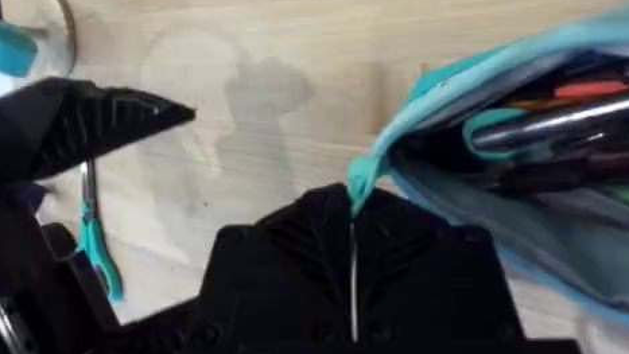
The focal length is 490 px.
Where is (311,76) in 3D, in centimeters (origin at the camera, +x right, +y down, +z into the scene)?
(-0.2, -7.0, 34.2)

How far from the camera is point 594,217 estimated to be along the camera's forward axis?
0.219 m

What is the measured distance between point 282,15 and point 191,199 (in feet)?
0.624

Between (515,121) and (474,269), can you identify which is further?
(515,121)

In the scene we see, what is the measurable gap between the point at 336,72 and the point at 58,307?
210 millimetres

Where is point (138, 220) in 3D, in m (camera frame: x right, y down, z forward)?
(-0.178, 0.043, 0.514)

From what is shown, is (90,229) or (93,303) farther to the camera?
(90,229)

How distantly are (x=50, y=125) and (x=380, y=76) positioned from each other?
183 mm

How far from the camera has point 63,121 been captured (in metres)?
0.248

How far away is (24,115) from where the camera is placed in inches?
9.57

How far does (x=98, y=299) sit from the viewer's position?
0.293 meters

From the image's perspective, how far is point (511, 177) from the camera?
23.0cm

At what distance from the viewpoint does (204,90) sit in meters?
0.417

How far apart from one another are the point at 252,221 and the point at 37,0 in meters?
0.374

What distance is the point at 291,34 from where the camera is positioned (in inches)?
13.65

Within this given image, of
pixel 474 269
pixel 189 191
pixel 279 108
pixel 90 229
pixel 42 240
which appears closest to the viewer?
pixel 474 269

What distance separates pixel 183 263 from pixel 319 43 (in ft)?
0.846

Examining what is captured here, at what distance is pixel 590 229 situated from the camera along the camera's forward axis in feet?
0.715

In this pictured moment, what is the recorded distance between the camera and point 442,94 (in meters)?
0.193

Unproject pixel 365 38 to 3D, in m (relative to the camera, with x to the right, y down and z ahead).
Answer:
(0.033, -0.088, 0.309)

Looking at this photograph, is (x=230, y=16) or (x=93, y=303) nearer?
(x=93, y=303)

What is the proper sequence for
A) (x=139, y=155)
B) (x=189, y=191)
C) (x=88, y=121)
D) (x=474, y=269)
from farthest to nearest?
1. (x=139, y=155)
2. (x=189, y=191)
3. (x=88, y=121)
4. (x=474, y=269)

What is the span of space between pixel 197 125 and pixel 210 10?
0.319ft
